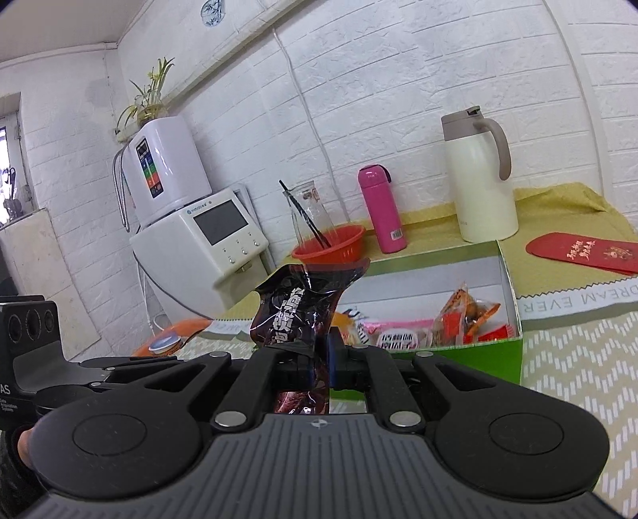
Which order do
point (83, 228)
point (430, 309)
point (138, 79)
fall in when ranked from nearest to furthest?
point (430, 309) → point (83, 228) → point (138, 79)

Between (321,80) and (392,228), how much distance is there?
1.337 ft

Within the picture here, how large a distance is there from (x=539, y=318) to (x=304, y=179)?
2.170 ft

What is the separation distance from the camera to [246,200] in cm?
89.4

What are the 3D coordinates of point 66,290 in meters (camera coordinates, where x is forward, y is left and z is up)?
(0.752, 0.888, -0.109)

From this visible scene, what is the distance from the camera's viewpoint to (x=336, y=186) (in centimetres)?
75.7

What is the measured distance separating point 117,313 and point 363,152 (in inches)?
39.68

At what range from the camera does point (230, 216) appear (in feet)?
2.750

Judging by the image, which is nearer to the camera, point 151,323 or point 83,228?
point 83,228

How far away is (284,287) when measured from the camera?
0.541ft

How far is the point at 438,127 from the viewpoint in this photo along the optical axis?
1.897 feet

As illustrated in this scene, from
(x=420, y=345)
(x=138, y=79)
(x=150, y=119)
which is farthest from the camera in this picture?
(x=138, y=79)

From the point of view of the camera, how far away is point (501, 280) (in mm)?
364

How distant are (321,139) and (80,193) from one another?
0.915m

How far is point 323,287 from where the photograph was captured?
0.153 meters

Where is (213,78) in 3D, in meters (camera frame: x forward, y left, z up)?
(0.767, 0.336, 0.570)

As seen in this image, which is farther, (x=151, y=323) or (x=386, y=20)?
(x=151, y=323)

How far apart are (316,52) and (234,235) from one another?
1.794 feet

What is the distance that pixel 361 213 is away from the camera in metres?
0.757

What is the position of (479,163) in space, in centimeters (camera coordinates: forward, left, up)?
(47.0, -29.1, 17.6)

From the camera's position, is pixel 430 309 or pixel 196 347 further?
pixel 196 347

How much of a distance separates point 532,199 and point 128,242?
51.54 inches

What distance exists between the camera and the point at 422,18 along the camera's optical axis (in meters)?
0.469
